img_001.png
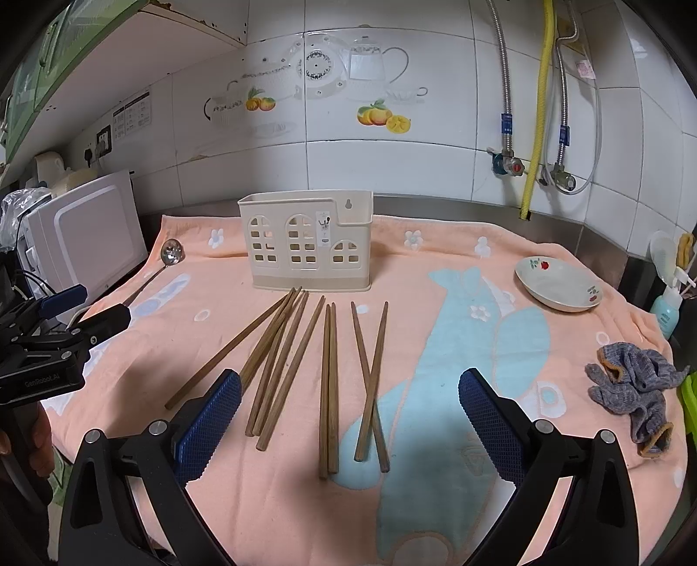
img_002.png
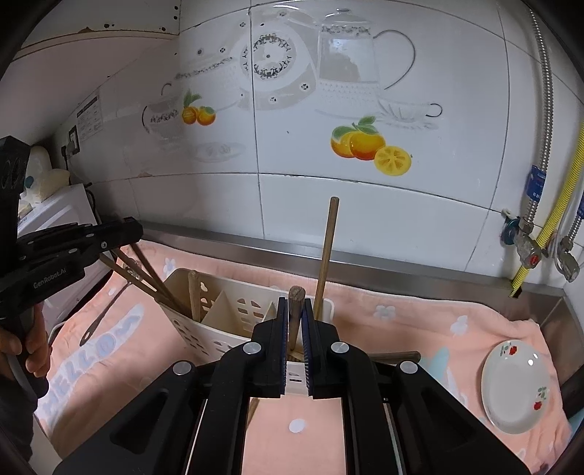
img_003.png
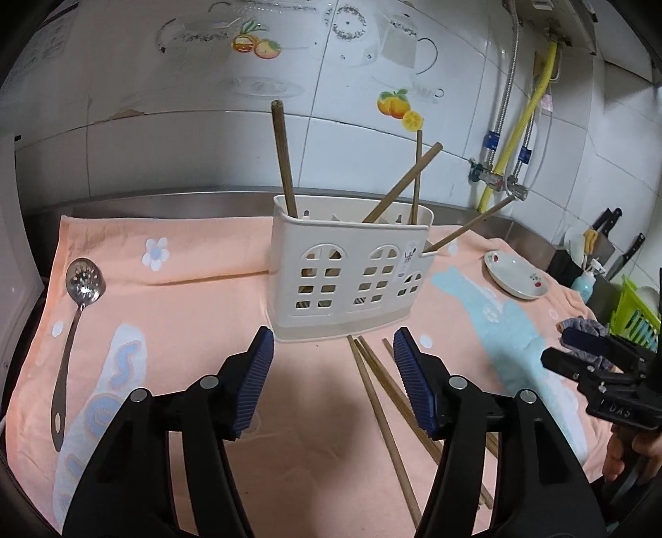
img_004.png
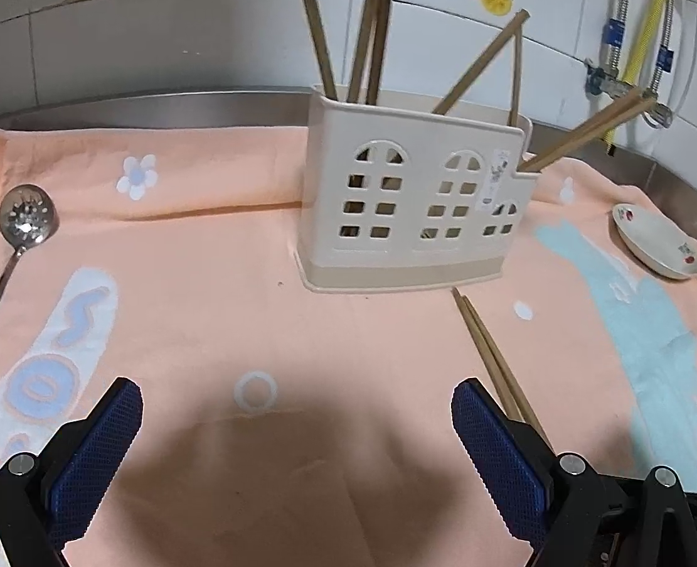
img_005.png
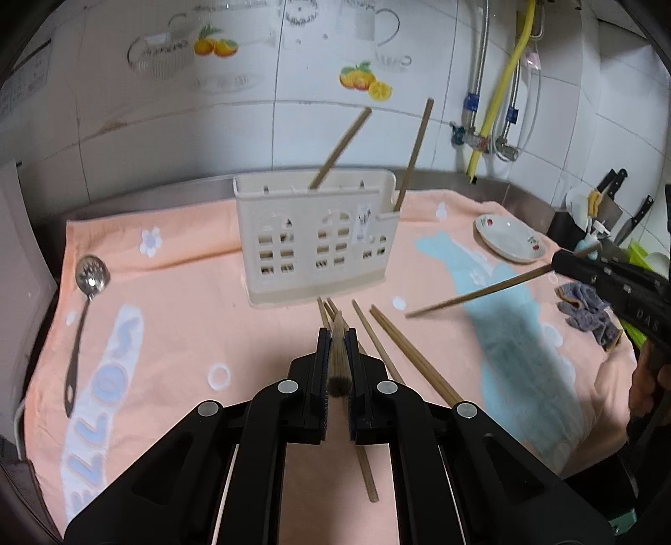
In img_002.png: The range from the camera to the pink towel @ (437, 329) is 304 mm.
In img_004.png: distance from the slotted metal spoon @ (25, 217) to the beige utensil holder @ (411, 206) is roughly 343 mm
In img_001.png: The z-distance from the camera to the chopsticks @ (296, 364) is 279 mm.
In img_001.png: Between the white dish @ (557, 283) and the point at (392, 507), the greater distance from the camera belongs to the white dish @ (557, 283).
